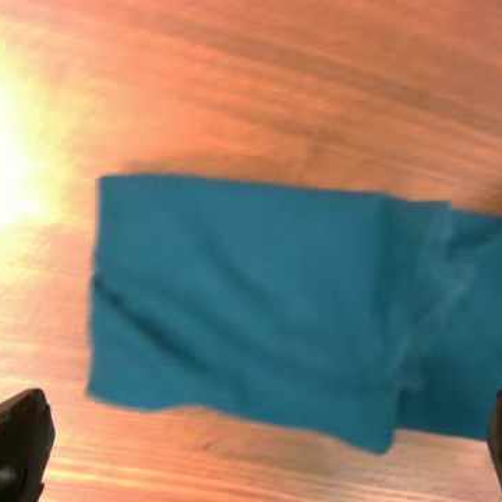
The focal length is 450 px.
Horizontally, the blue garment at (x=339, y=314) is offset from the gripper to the right.
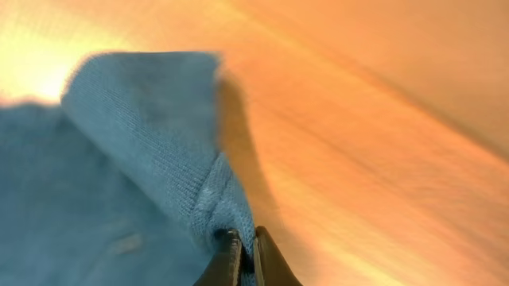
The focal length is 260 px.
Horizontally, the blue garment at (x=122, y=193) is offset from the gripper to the left.
